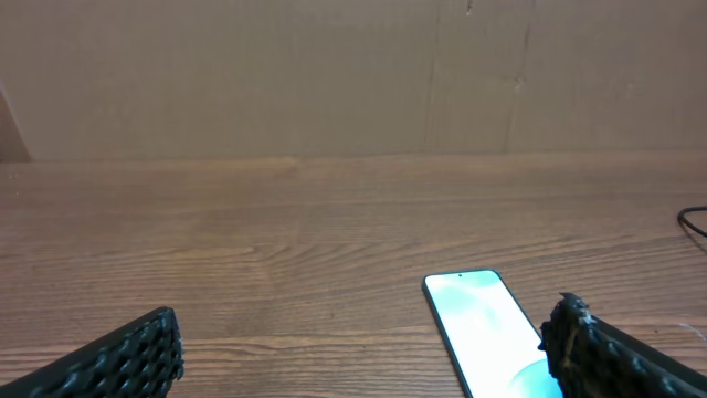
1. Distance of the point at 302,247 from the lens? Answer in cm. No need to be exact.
40 cm
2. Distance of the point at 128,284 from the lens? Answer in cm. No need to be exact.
35 cm
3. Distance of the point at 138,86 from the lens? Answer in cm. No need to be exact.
56 cm
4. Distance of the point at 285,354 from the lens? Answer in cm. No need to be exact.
28 cm
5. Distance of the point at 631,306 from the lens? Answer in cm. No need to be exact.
32 cm
